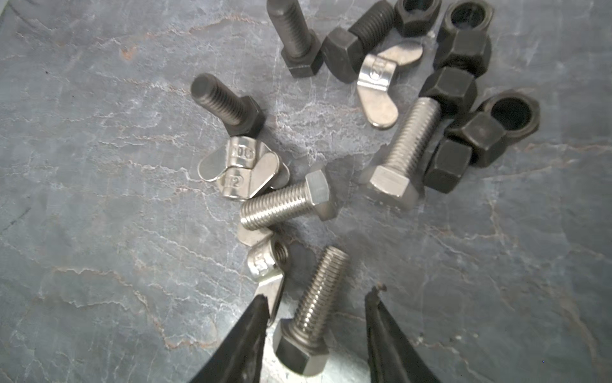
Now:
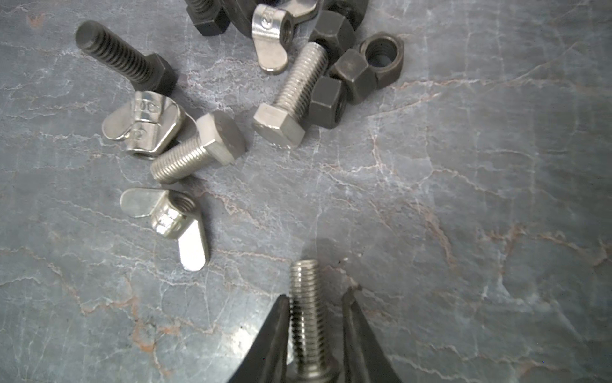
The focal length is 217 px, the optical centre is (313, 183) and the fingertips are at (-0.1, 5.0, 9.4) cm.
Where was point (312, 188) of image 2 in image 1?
[417, 252]
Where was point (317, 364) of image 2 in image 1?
out of view
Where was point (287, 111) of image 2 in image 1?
[403, 173]
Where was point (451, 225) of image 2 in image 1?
[597, 318]
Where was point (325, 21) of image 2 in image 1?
[450, 79]
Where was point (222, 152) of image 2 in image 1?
[326, 209]
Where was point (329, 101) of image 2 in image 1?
[457, 169]
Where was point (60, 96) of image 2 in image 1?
[149, 127]
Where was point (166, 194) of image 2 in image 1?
[267, 242]
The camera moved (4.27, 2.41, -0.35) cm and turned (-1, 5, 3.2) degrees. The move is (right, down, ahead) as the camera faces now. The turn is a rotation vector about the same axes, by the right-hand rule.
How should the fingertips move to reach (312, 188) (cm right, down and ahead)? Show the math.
In image 1: (417, 252)
Lens distortion: small
Corrected for the turn = (417, 252) rotated by (1, -5, -3.2) degrees = (398, 240)
Shift in x = 398 − 312 = 86 px
Pixels from centre = 398 − 313 = 85 px
Depth = (focal length × move right − pixels from centre × move ahead) ÷ shift = (217 × 4.27 − 85 × (-0.35)) ÷ 86 = (926.59 − (-29.75)) ÷ 86 = 956.34 ÷ 86 = 11.1 cm
Right of the camera = (x − centre x) × depth ÷ focal length = (312 − 313) × 11.1 ÷ 217 = -0.1 cm
Down from the camera = (y − centre y) × depth ÷ focal length = (188 − 183) × 11.1 ÷ 217 = 0.3 cm
From the fingertips = (right, down, depth) − fingertips = (-0.1, 0.3, 11.1) − (-0.1, 5.0, 9.4) = (0.0, -4.7, 1.7) cm
Between the fingers? no
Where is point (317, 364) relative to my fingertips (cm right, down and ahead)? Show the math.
In image 1: out of view, so can't triangulate
Depth ≈ 8.5 cm
Right of the camera ≈ 0.2 cm
Down from the camera ≈ 6.6 cm
From the fingertips = (right, down, depth) − fingertips = (0.2, 6.6, 8.5) − (-0.1, 5.0, 9.4) = (0.3, 1.6, -0.9) cm
Between the fingers? yes
